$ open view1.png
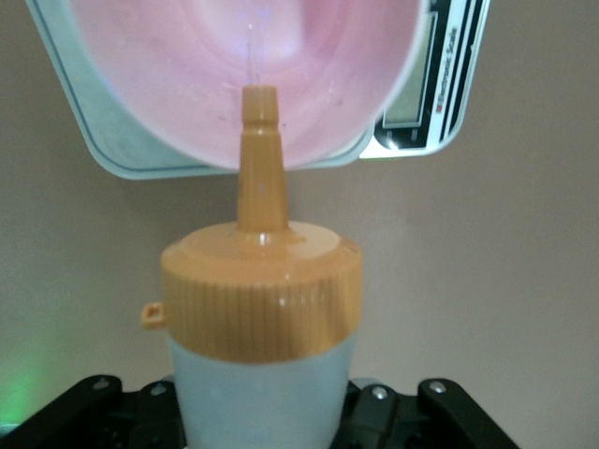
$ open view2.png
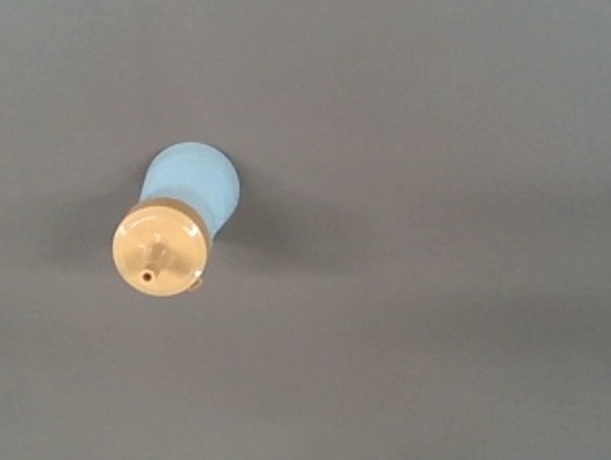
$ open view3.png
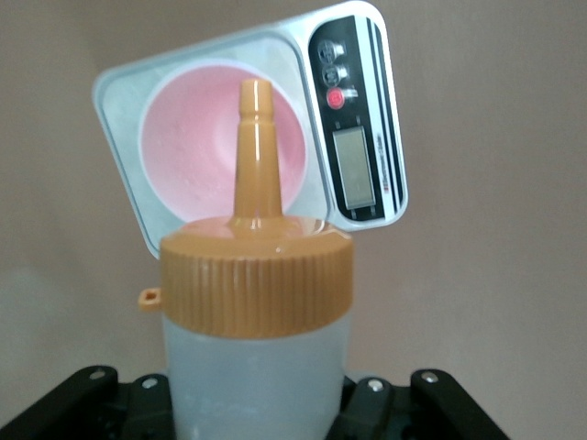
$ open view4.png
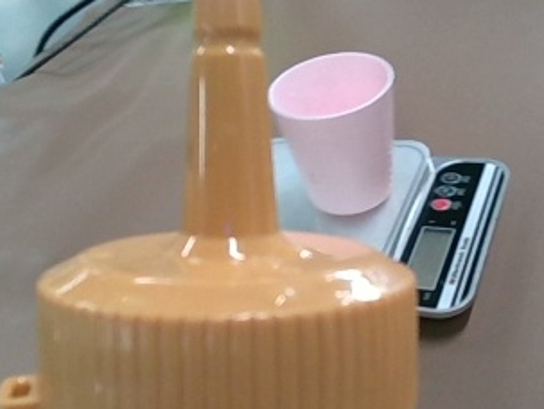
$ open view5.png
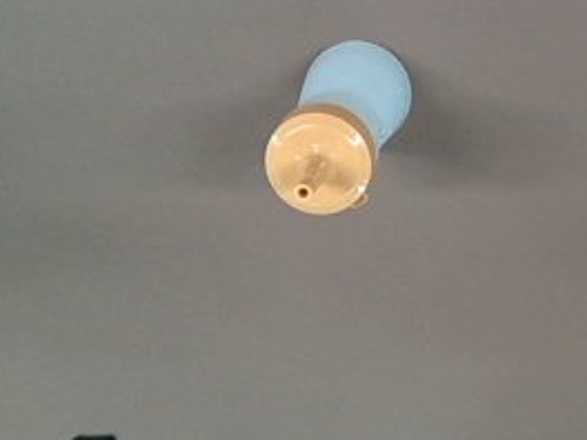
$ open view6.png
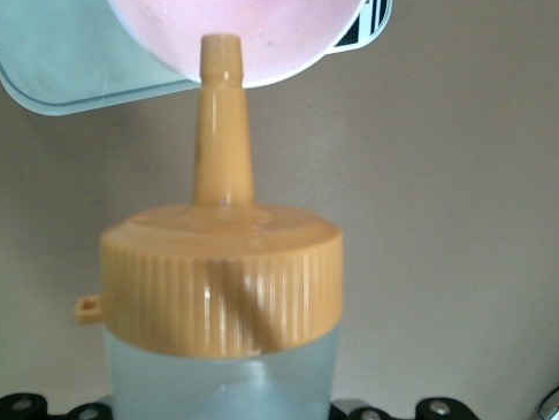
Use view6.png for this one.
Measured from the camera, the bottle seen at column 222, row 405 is 7.4 cm away.
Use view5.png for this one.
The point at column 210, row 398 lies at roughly 68.0 cm from the camera.
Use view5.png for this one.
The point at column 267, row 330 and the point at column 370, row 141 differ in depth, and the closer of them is the point at column 370, row 141.
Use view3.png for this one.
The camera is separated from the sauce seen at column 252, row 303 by 7.1 cm.
